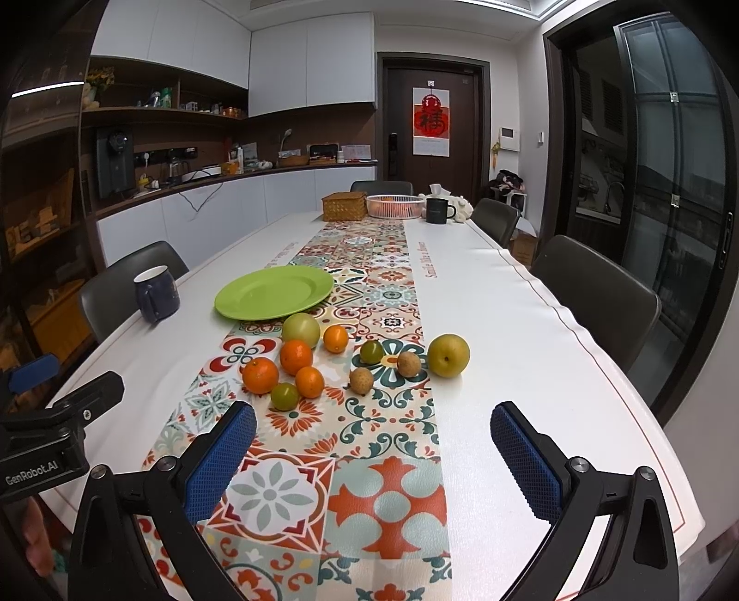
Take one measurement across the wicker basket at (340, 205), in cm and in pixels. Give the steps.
Physical span ≈ 16.9 cm
Opposite edges: (323, 207), (366, 206)
Span in pixels = √((366 − 323)² + (207 − 206)²) = 43 px
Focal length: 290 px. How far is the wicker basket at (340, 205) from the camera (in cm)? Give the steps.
Distance from the camera = focal length × physical span ÷ span in pixels = 290 × 16.9 ÷ 43 = 114.0 cm
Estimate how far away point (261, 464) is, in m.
0.213
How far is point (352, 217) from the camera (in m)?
1.071
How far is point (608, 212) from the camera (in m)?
1.932
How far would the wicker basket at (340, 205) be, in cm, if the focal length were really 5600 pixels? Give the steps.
Distance from the camera = focal length × physical span ÷ span in pixels = 5600 × 16.9 ÷ 43 = 2200.9 cm
